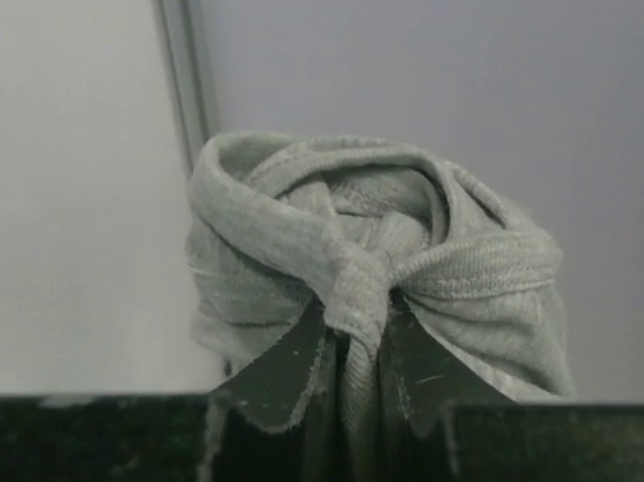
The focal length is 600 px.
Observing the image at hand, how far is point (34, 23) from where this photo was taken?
448 mm

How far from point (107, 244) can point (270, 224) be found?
494 millimetres

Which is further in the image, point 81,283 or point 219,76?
point 81,283

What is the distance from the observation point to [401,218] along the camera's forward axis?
0.493 ft

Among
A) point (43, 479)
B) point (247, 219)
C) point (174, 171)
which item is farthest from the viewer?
point (174, 171)

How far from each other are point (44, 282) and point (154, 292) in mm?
120

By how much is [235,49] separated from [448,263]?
40.7cm

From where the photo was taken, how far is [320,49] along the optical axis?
0.44 meters

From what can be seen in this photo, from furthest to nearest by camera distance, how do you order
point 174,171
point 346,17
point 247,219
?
point 174,171 > point 346,17 > point 247,219

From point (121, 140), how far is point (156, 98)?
49mm

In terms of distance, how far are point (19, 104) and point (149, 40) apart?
0.378 ft

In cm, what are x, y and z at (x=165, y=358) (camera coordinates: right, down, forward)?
(-18.4, 13.8, 71.9)

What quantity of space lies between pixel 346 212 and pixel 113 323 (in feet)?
1.81

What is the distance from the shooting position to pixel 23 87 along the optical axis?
46.6cm

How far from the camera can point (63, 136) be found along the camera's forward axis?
1.652 ft

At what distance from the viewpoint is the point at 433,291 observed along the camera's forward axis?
137 mm

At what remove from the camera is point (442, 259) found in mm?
134

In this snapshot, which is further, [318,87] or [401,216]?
[318,87]

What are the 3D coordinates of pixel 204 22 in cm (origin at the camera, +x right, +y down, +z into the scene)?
(-9.9, -18.5, 50.5)

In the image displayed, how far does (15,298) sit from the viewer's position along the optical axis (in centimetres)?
55.9

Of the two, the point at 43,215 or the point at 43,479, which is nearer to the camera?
the point at 43,479

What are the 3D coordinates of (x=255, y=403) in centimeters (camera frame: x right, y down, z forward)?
(-0.8, 2.1, 7.7)

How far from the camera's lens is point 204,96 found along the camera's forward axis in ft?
1.79
